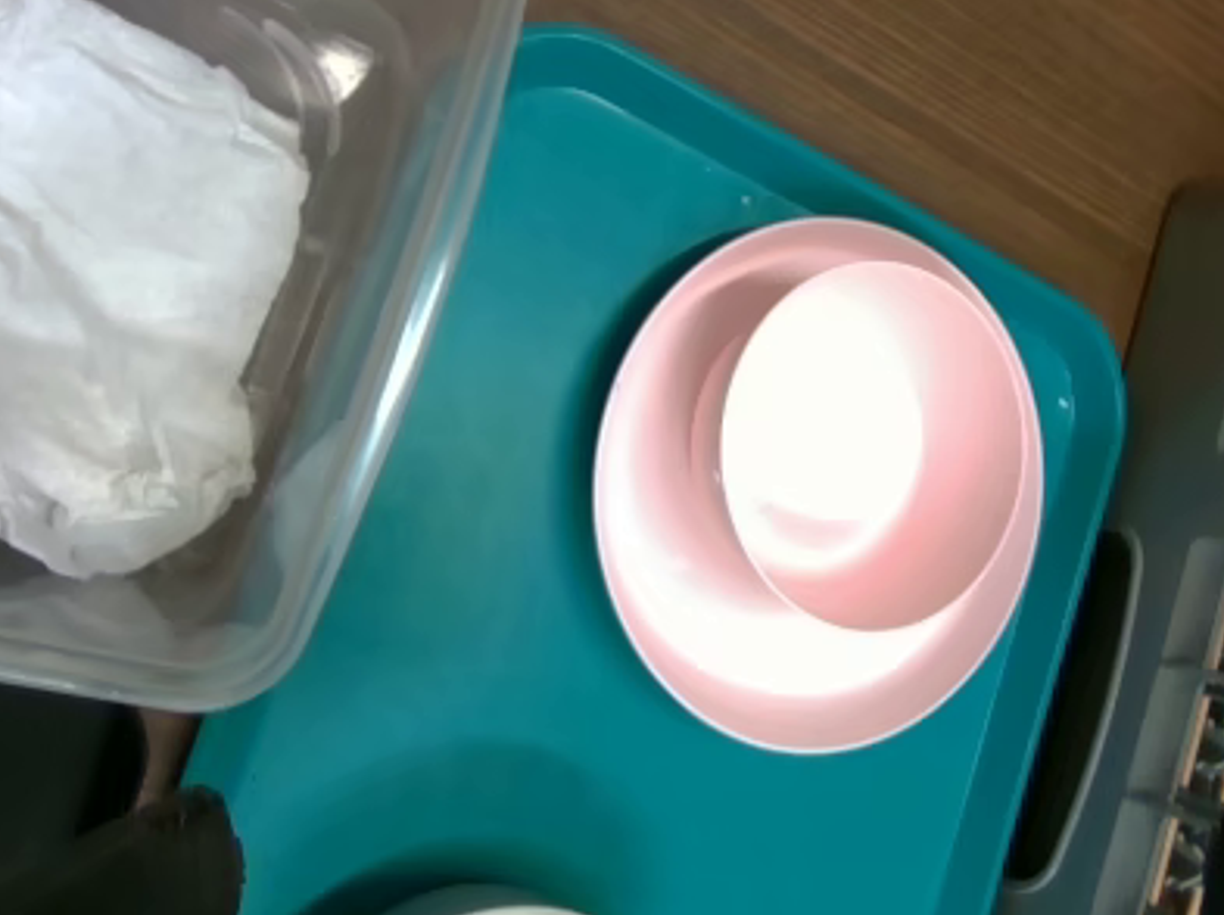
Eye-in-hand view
Query: Suppose a robot drags the pink plate at (x=808, y=686) a little to the right. Relative to the image, is that toward the centre or away from the centre?
(A) away from the centre (B) toward the centre
Result: (A)
Query: Splitting the photo down the middle, which half would be wrong to throw away if the part of the pink plate at (x=808, y=686) is needed, left or right?
(A) left (B) right
Result: (B)
